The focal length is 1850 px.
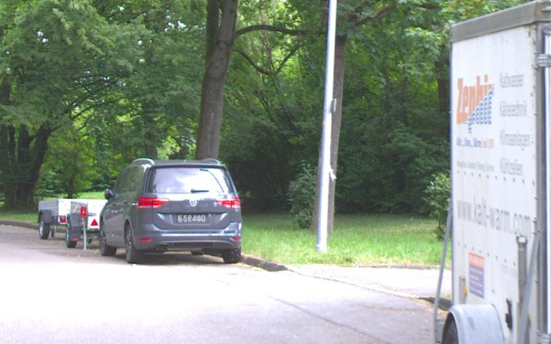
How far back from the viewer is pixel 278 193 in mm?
61995

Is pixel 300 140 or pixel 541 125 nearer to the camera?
pixel 541 125

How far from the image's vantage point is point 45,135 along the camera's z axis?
58770 mm

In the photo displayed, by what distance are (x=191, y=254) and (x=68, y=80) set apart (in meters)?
25.7

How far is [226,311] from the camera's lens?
18177 mm

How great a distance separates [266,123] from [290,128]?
31.3 inches

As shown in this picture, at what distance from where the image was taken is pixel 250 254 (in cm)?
2872

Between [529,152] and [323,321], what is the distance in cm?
730

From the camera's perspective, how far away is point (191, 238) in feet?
92.4

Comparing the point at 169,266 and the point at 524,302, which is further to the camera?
the point at 169,266

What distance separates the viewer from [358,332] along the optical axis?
53.0 feet

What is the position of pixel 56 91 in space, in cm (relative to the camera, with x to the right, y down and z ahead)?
(-626, -228, 5276)

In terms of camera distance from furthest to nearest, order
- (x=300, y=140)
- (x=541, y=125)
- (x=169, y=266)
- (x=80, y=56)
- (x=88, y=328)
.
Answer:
(x=300, y=140) → (x=80, y=56) → (x=169, y=266) → (x=88, y=328) → (x=541, y=125)

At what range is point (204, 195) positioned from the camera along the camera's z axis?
28105mm

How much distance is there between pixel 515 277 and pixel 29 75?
141 ft

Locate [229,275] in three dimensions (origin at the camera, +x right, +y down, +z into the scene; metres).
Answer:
(-0.59, 1.34, 24.01)

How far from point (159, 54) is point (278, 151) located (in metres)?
8.87

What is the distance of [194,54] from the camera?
53756mm

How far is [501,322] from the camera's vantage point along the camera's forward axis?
1048 centimetres

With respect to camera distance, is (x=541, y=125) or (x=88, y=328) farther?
(x=88, y=328)

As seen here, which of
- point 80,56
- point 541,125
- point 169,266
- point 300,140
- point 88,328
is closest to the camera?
point 541,125

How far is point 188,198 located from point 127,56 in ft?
79.5

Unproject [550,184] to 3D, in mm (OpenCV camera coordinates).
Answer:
(1425, 63, 9603)
